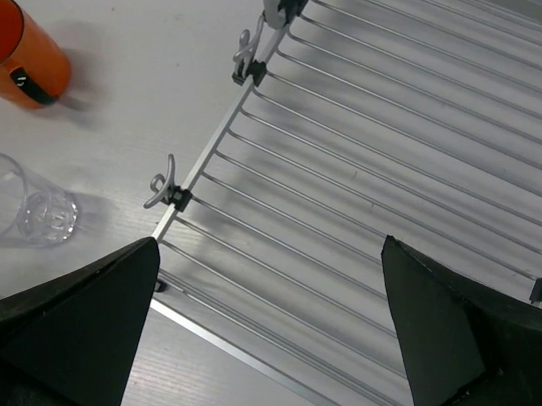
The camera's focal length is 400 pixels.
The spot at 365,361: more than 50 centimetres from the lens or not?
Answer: No.
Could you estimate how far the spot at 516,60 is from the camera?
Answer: About 40 centimetres.
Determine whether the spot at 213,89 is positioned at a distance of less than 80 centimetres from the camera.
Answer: Yes.
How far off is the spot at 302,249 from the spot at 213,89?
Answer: About 20 centimetres.
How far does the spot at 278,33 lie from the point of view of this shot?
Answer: About 36 centimetres.
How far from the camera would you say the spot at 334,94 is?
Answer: About 42 centimetres.
